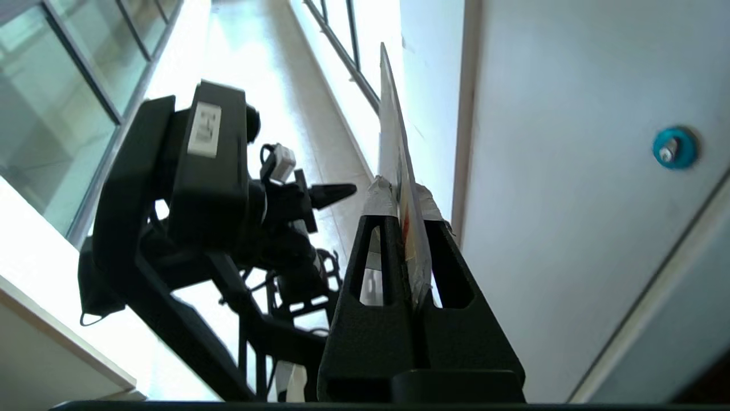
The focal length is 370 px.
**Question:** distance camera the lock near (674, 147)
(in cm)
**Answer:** approx. 40.8 cm

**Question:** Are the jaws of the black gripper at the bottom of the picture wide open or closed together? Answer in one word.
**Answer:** Closed

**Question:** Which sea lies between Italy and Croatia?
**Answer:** The Adriatic Sea

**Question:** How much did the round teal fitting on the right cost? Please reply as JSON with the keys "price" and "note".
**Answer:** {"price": null, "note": "The photo can't show what the fitting cost."}

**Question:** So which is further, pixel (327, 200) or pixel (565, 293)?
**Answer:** pixel (565, 293)

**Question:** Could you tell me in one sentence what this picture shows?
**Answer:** A black gripper holds a thin, flat, pale item upright in a bright corridor, with black robotic equipment to the left and a pale door-like panel with a round teal fitting to the right.

